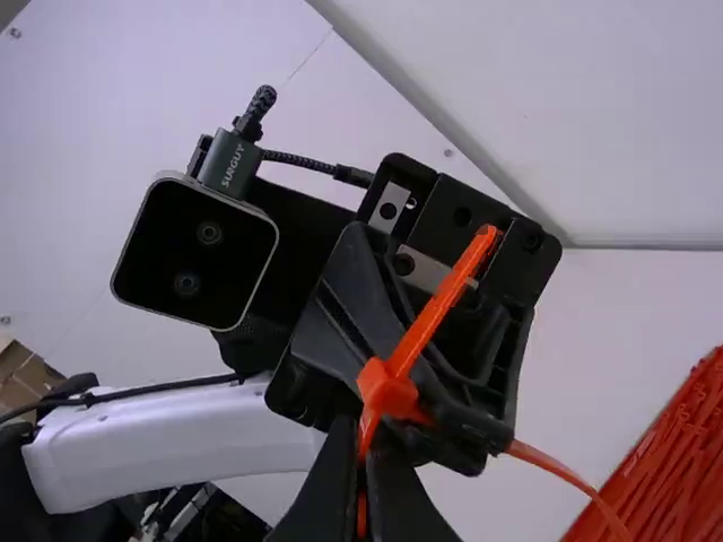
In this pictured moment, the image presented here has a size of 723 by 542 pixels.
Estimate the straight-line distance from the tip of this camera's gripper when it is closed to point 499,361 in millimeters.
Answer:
41

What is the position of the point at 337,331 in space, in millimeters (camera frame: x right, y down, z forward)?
(-7, 15, 118)

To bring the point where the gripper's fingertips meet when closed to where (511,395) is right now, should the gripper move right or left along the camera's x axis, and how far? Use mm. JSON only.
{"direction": "right", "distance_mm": 29}

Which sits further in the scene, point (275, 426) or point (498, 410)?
point (275, 426)

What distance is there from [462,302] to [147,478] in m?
0.219

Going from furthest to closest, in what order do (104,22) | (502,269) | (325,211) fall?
(104,22)
(325,211)
(502,269)

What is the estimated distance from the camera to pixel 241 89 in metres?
0.760

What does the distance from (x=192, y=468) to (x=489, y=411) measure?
22.3 cm

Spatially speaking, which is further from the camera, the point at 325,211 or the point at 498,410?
the point at 325,211

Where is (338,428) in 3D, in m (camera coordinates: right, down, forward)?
(-0.005, 0.029, 0.084)

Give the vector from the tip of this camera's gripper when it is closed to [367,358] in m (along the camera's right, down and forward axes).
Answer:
(0.000, -0.016, 0.005)

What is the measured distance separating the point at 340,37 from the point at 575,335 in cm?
63.7

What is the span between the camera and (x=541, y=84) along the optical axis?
0.585 meters

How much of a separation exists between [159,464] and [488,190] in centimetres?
74.7

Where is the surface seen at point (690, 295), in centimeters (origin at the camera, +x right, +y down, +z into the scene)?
(40.7, 2.4, 54.5)

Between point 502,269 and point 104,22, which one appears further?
point 104,22

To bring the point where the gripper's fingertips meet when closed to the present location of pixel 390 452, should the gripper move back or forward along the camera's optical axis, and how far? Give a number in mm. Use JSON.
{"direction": "back", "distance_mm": 21}

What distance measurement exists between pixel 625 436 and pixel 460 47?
21.95 inches

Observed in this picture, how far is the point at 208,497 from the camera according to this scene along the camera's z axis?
1.585 meters

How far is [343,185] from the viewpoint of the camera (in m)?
0.800

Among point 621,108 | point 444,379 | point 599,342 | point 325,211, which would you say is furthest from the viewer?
point 599,342

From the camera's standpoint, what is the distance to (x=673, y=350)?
507 mm

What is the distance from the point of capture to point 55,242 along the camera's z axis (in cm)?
73.5

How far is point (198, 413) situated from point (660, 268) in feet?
2.109

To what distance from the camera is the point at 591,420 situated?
530mm

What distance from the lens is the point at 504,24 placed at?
0.547 metres

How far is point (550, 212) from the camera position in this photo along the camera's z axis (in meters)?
0.852
